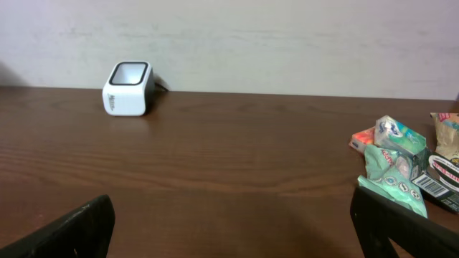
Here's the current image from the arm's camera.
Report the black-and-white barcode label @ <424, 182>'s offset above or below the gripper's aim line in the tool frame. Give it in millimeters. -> Go 106 mm down.
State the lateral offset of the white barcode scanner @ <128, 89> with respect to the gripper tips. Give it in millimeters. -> Something like 203 mm left.
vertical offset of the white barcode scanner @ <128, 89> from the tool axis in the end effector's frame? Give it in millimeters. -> Move 53 mm down.
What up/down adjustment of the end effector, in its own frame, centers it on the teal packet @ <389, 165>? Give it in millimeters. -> Move 106 mm down.
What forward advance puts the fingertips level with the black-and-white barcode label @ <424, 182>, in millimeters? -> Estimated 158 mm.
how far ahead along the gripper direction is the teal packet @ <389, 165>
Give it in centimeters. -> 19.4 cm or so.
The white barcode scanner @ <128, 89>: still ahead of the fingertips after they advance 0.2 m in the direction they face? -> Yes.
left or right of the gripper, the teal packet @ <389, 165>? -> The answer is right.
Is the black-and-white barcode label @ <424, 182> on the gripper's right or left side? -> right
